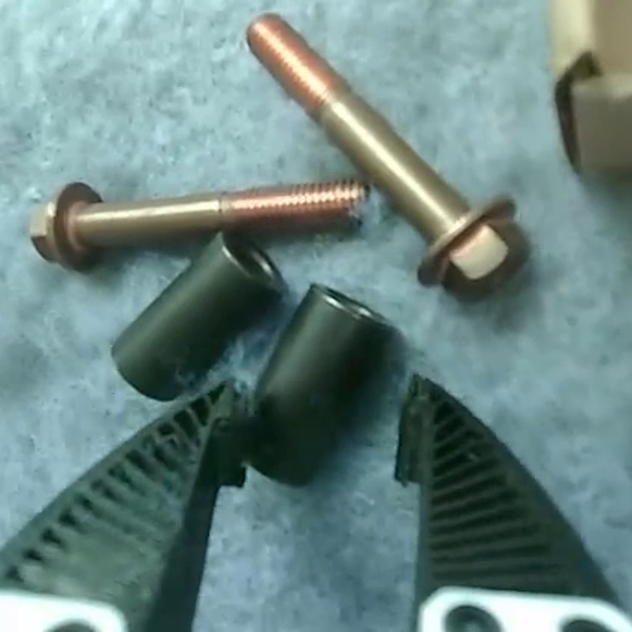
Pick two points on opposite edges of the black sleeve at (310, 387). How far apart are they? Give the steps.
True size ~ 1.9 cm
Opposite edges: (268, 362), (353, 413)
Size in the image = sqrt((353 - 268)**2 + (413 - 362)**2) = 99 px
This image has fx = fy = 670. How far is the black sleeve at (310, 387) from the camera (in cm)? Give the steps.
Distance = focal length * true size / size in the image = 670 * 1.9 / 99 = 12.9 cm
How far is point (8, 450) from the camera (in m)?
0.17
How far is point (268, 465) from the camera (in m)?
0.12
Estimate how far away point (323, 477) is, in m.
0.13
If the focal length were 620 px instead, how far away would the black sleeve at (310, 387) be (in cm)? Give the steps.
Distance = focal length * true size / size in the image = 620 * 1.9 / 99 = 11.9 cm
